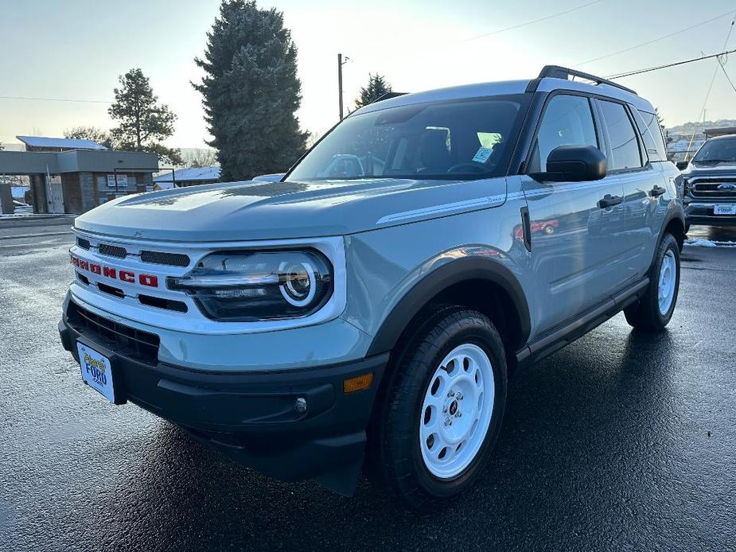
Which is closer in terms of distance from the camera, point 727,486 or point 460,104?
point 727,486

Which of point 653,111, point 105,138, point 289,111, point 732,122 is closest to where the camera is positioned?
point 653,111

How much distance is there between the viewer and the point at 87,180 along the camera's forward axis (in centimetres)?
3809

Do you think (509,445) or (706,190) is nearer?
(509,445)

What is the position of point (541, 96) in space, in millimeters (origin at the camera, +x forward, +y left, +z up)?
(3018, -982, 1016)

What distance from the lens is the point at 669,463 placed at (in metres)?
2.65

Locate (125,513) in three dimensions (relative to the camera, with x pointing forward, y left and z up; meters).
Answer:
(2.32, 1.06, -1.03)

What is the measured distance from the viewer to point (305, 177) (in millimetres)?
3451

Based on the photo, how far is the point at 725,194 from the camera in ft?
34.6

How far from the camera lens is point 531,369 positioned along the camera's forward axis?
4.01 meters

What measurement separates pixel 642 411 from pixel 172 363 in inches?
109

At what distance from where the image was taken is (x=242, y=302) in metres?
1.83

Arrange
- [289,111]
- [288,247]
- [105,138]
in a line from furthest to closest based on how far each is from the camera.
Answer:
[105,138], [289,111], [288,247]

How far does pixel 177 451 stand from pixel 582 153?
8.52 feet

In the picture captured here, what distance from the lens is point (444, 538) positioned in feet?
6.97

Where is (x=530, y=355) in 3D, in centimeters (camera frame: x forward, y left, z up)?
(276, -84, -41)

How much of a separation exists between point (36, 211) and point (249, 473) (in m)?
47.9

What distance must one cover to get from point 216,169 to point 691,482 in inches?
2538

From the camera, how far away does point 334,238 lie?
6.02 ft

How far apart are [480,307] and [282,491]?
1.29 metres

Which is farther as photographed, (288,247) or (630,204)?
(630,204)

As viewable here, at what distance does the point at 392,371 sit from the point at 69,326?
5.24 feet

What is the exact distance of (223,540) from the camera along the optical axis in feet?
7.00
